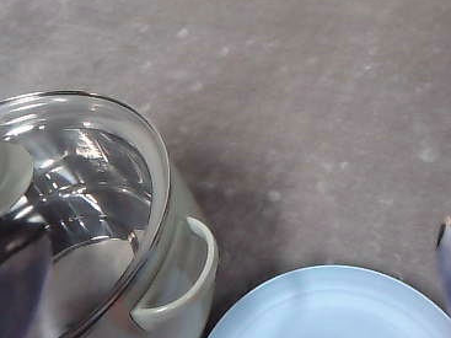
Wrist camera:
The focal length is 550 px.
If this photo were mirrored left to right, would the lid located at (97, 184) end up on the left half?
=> no
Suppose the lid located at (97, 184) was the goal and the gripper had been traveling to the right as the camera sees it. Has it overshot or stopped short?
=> overshot
